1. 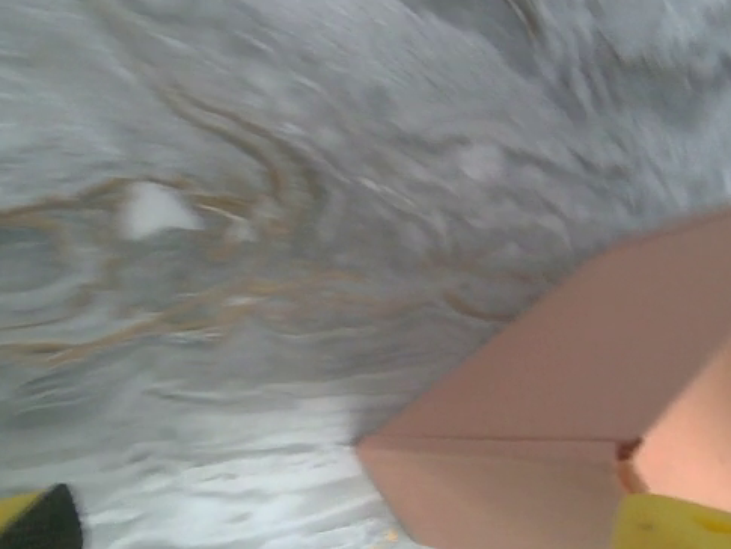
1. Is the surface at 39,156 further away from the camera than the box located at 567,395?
yes
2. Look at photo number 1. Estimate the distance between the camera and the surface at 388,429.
approximately 0.191 m
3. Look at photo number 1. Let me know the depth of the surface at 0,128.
approximately 0.162 m
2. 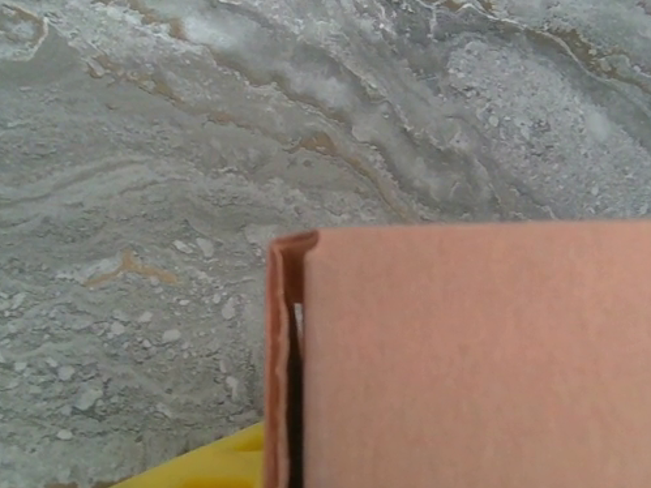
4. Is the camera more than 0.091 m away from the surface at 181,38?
yes
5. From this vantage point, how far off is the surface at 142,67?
approximately 0.137 m
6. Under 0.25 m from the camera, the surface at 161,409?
yes
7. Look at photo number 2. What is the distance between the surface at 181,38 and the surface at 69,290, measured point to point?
approximately 0.076 m
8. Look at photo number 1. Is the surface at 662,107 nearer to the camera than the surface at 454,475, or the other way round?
the surface at 454,475
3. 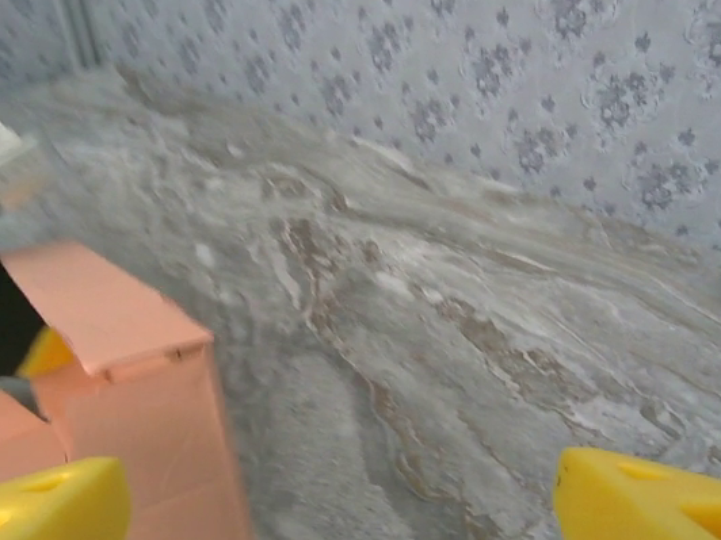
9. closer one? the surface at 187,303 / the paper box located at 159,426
the paper box located at 159,426
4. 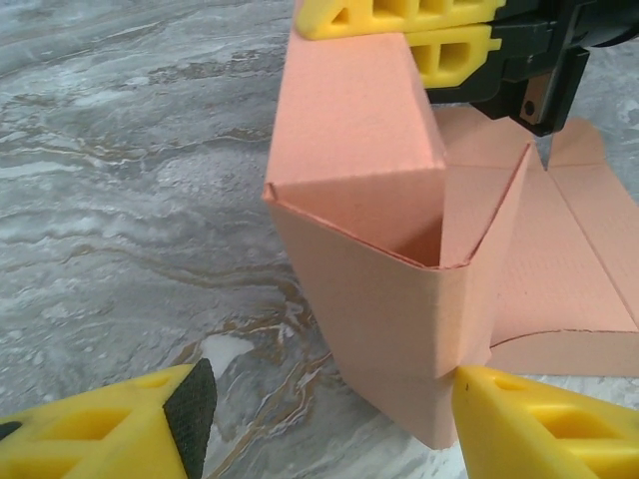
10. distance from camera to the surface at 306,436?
approximately 0.144 m
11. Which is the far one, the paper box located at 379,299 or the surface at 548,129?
the surface at 548,129
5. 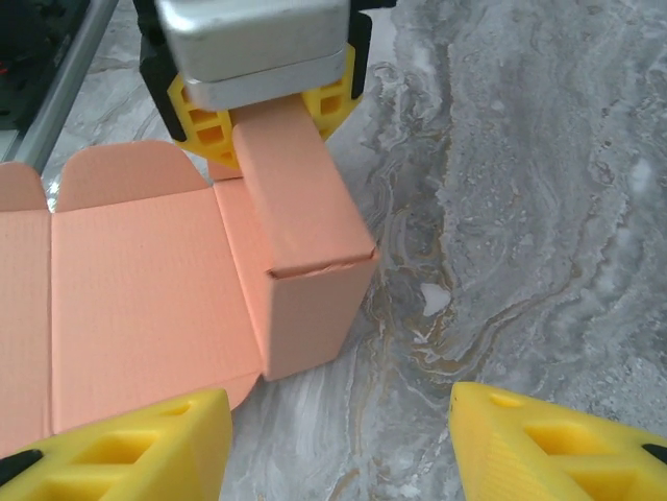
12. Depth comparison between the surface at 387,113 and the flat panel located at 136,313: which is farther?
the surface at 387,113
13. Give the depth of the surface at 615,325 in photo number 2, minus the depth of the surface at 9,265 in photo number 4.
-0.147 m
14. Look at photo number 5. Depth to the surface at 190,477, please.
approximately 0.071 m
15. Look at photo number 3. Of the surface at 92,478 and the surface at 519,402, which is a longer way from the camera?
the surface at 519,402
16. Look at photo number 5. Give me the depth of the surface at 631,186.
approximately 0.282 m
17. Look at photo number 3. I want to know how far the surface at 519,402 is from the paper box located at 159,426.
approximately 0.249 m
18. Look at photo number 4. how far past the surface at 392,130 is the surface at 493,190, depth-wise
approximately 0.159 m
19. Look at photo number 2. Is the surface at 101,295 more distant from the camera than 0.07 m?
yes
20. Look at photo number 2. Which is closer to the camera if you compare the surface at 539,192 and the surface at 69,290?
the surface at 69,290
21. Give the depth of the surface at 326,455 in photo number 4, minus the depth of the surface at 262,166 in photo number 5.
-0.023 m
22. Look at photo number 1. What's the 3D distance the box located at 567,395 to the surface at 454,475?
approximately 0.034 m
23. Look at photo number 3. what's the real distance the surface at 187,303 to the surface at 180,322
approximately 0.240 m
